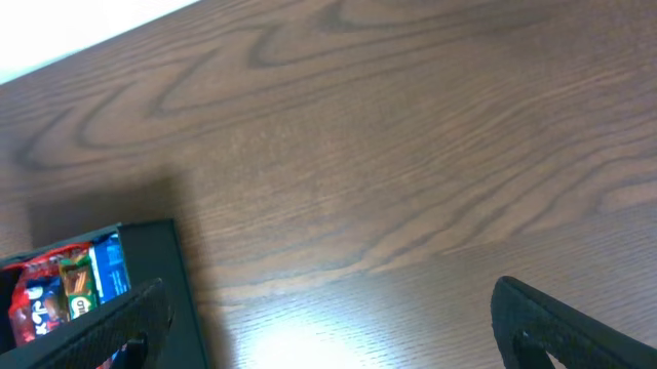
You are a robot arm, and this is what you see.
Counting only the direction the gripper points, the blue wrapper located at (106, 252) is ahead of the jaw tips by 18.4 centimeters.
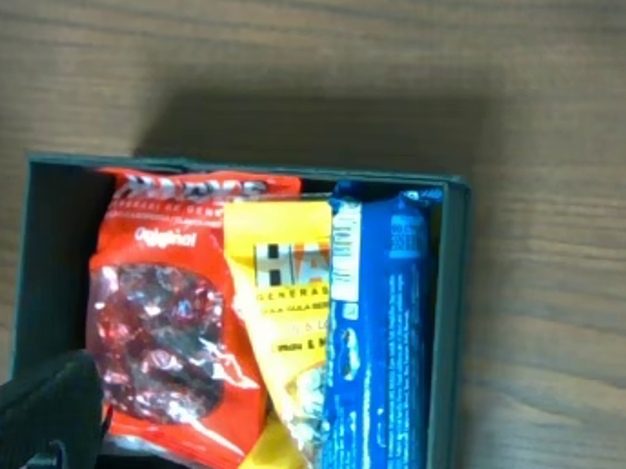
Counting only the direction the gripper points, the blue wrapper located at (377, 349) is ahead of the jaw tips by 11.5 centimeters.
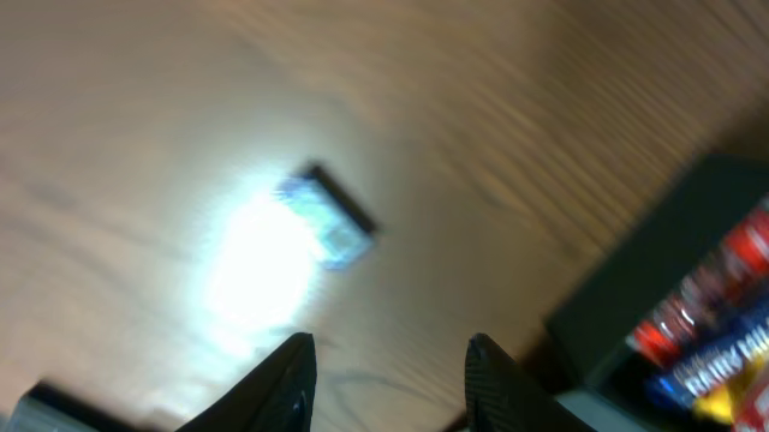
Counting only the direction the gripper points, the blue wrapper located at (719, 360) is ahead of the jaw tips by 12.3 centimeters.
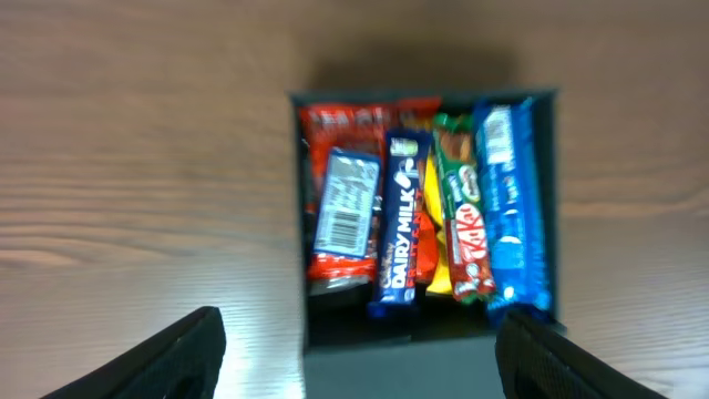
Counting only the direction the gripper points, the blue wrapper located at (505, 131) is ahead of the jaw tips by 19.2 centimeters.
